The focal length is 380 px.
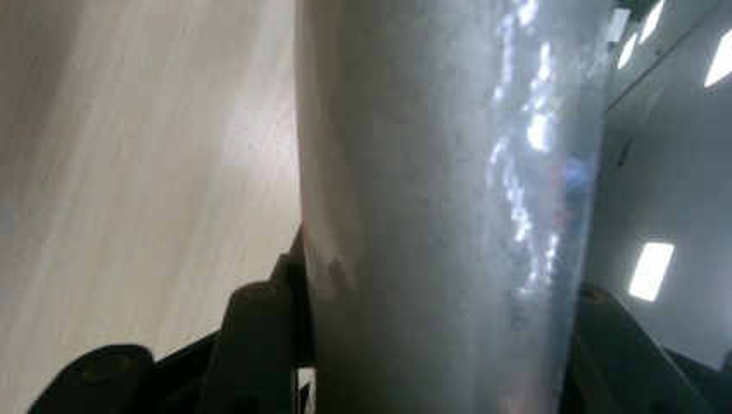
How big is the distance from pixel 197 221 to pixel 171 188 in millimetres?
28

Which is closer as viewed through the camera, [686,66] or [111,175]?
[111,175]

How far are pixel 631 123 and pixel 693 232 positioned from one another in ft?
2.589

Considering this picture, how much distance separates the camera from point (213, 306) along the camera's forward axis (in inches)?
10.27

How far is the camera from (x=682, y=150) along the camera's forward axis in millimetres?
2038

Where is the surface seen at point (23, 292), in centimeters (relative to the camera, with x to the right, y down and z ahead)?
(-14.3, 3.6, 15.6)

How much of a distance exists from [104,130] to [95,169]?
18mm

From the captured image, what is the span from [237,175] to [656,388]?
9.25 inches

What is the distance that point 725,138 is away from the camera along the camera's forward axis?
187.5cm

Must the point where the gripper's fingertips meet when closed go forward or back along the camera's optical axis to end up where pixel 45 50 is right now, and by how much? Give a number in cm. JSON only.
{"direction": "forward", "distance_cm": 2.4}

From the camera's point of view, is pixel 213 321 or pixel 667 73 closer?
pixel 213 321

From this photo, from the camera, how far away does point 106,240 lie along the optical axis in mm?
184

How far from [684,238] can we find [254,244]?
7.730 feet

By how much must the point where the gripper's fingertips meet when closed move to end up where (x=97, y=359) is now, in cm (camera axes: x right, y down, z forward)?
(-5.1, 1.8, -5.4)

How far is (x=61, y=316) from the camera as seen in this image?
17.5cm

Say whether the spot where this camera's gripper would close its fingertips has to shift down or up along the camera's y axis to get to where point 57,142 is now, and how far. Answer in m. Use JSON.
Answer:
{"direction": "up", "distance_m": 0.033}

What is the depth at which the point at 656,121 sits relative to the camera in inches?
86.52

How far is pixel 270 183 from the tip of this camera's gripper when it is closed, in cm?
18.8

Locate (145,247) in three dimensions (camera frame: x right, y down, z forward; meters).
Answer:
(-0.120, 0.022, 0.205)

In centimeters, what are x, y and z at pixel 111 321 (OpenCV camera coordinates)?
(-13.7, 6.2, 20.1)

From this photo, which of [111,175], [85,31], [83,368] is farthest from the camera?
[111,175]

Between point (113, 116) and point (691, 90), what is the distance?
2764 mm

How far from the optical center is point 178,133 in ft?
0.663

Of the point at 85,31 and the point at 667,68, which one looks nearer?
the point at 85,31

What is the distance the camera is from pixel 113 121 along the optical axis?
0.550 feet

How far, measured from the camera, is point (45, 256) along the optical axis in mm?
159

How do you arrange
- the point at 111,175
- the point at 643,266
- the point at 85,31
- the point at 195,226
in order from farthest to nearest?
1. the point at 643,266
2. the point at 195,226
3. the point at 111,175
4. the point at 85,31
